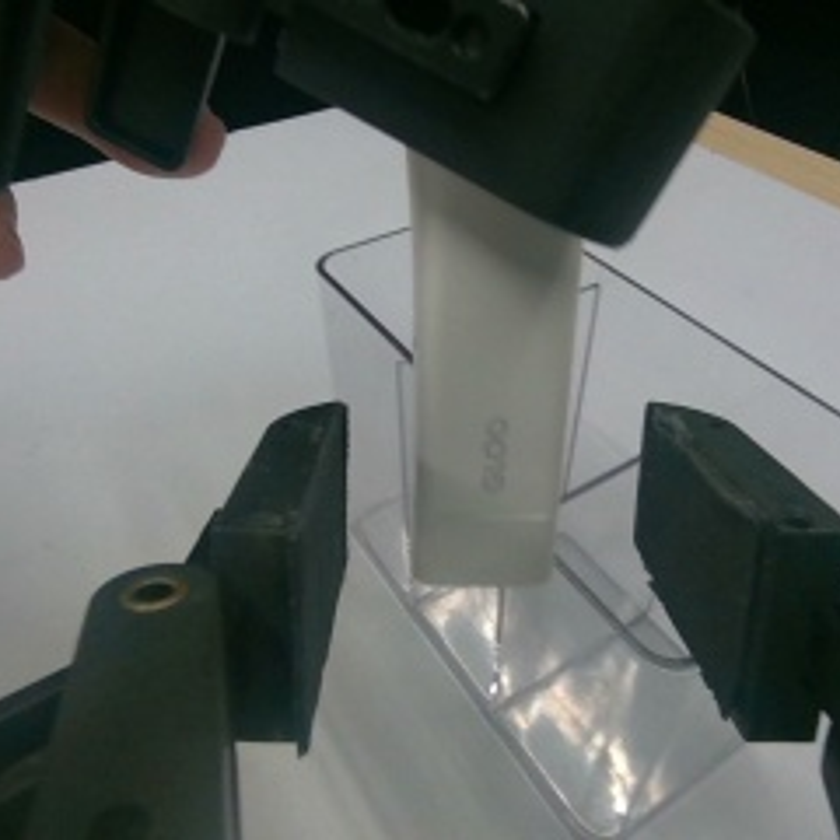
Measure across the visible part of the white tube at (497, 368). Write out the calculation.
Physical size ≈ 1.8 cm
Edge pixels: (419, 369), (570, 368)
Apparent size = √((570 − 419)² + (369 − 368)²) = 151 px
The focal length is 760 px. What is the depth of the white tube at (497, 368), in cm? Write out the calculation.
Depth = focal length × physical size / apparent size = 760 × 1.8 / 151 = 9.1 cm
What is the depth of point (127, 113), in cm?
13.7
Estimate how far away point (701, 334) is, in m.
0.170
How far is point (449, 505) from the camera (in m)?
0.096
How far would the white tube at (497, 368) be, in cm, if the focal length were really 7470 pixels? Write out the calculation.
Depth = focal length × physical size / apparent size = 7470 × 1.8 / 151 = 89.0 cm
